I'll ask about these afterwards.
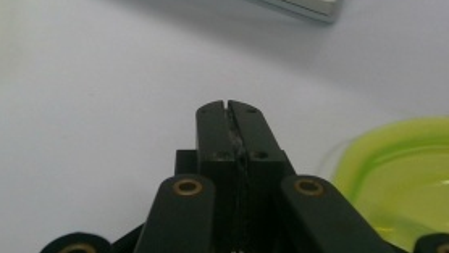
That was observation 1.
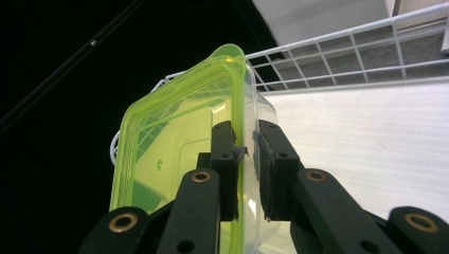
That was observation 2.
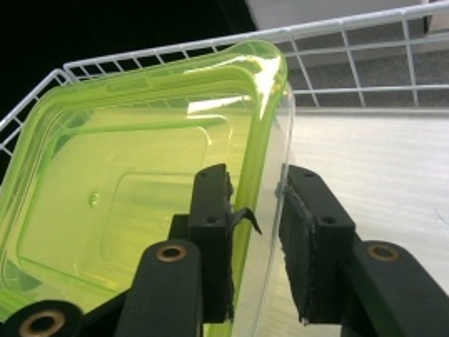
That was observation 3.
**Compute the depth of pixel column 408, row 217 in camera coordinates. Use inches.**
I'd estimate 5.6 inches.

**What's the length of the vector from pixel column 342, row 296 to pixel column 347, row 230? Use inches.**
Approximately 0.5 inches.

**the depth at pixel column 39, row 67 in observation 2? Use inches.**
It's about 36.1 inches away.

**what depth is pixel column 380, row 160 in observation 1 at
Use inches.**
Roughly 6.7 inches.

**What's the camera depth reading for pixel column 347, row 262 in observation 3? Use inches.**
About 2.9 inches.

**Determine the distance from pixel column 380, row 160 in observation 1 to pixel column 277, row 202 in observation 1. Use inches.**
roughly 4.4 inches

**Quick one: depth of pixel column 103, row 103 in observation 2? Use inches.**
42.6 inches from the camera.

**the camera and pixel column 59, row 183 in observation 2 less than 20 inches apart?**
Nope

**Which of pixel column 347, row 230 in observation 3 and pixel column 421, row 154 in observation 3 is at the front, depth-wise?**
Pretty sure it's pixel column 347, row 230 in observation 3.

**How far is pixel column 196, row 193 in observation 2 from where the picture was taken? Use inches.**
Roughly 2.5 inches.

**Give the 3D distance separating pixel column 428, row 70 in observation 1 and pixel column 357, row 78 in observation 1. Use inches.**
Around 1.5 inches, point to point.

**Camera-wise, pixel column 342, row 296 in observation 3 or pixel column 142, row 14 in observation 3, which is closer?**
Pixel column 342, row 296 in observation 3, by the look of it.

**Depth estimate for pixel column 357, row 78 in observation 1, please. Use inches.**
Roughly 7.8 inches.

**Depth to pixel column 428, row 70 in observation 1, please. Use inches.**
About 7.9 inches.

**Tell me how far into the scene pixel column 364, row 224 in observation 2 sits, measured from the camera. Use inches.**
2.0 inches from the camera.

